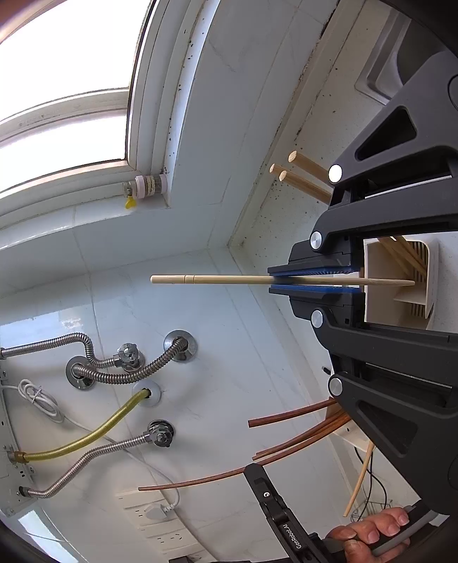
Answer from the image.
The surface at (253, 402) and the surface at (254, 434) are 7cm apart.
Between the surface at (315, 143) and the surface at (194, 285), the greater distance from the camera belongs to the surface at (194, 285).
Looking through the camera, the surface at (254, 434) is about 35cm away.
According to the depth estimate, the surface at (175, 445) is 30cm from the camera.
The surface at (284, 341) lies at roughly 47cm from the camera.
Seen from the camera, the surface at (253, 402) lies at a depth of 38cm.
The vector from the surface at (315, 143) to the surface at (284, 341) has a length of 42cm.
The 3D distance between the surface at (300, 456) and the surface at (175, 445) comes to 27cm.
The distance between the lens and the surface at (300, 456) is 33cm.
